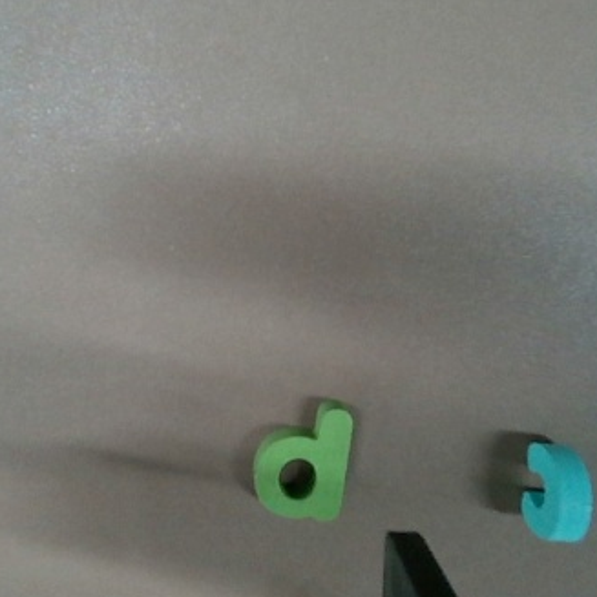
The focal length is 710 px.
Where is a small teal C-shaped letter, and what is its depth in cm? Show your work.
Position in the image: (557, 512)
Edge pixels: (557, 444), (557, 541)
Size in pixels = 541 - 444 = 97 px
Real size ≈ 2.5 cm
Depth = focal length · real size / size in pixels = 710 · 2.5 / 97 = 18.3 cm
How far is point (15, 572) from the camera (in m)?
0.211
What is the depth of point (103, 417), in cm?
20.1
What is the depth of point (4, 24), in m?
0.183
